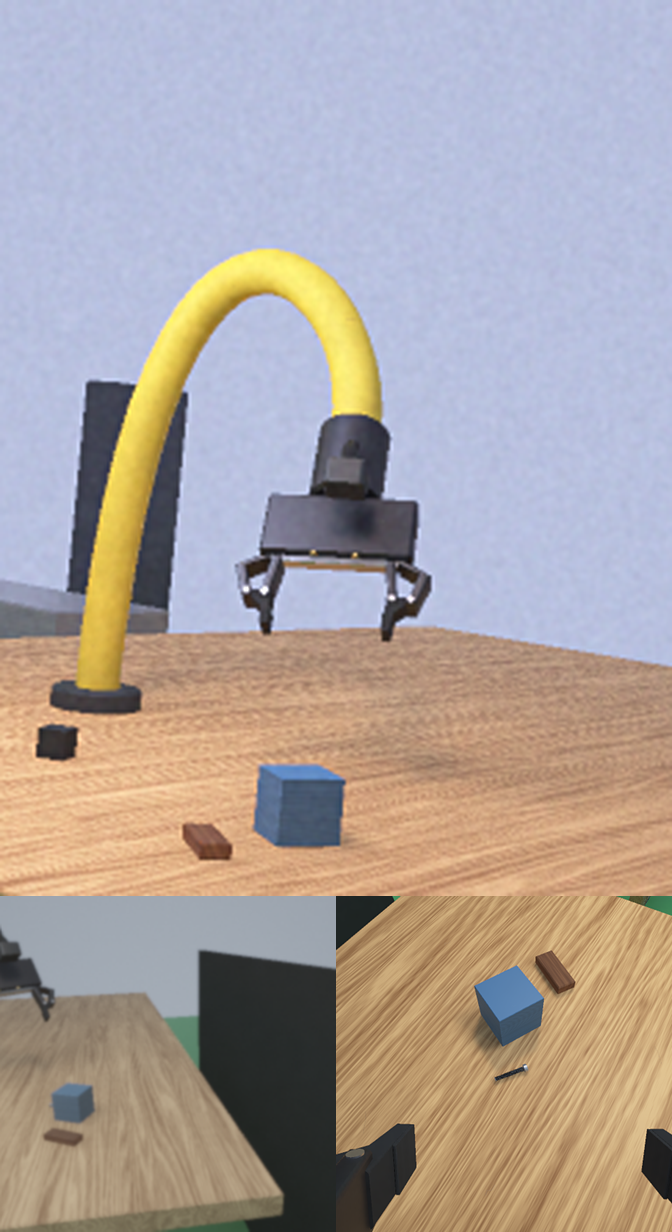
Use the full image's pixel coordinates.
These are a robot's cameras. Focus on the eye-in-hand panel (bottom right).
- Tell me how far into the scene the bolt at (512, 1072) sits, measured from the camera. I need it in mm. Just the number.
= 249
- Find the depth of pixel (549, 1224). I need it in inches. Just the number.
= 7.9
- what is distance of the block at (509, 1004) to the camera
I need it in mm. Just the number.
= 231
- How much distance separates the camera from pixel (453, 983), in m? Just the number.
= 0.304
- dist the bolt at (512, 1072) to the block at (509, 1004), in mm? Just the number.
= 62
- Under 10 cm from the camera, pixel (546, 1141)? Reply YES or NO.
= NO
